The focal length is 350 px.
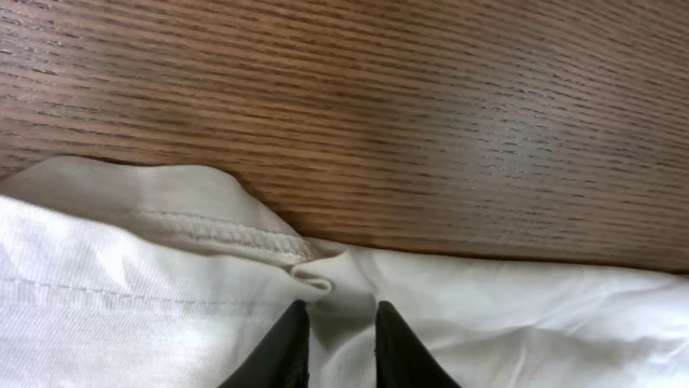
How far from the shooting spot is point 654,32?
113 mm

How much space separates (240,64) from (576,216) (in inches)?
5.04

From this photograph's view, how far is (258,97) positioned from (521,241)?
104 millimetres

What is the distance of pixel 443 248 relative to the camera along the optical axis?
4.71 inches

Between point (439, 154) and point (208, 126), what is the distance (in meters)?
0.067

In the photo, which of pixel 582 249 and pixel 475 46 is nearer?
pixel 475 46

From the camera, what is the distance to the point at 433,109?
10.3cm

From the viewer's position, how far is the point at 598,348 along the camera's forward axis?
14.5 cm

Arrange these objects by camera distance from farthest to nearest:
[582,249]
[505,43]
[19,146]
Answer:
[582,249] → [505,43] → [19,146]

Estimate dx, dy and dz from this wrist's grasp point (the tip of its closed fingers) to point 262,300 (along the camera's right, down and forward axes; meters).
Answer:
(-0.023, -0.003, 0.006)

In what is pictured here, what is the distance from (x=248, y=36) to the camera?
8.5 cm

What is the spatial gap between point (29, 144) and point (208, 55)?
46 millimetres

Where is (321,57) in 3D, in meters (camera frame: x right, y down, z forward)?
(-0.006, -0.036, 0.091)

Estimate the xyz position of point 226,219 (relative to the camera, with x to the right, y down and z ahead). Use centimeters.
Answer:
(-3.2, 0.7, 9.4)

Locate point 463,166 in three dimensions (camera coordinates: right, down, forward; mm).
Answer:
(38, -9, 112)

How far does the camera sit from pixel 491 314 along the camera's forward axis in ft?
0.420

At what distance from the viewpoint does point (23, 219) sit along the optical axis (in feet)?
0.261

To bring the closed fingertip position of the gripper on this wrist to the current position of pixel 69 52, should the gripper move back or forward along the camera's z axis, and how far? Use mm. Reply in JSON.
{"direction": "back", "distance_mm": 18}

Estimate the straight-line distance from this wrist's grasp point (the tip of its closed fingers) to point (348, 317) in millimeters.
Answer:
15

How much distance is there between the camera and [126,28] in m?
0.079

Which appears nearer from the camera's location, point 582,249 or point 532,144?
point 532,144

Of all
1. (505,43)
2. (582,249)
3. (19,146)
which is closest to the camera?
(19,146)

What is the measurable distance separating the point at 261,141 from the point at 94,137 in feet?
0.130

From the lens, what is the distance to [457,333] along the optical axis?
0.420ft

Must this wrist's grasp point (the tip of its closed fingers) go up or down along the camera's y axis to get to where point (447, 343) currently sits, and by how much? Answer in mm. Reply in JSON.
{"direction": "down", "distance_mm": 21}

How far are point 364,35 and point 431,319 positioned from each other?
95 mm

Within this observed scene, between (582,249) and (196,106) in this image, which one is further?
(582,249)
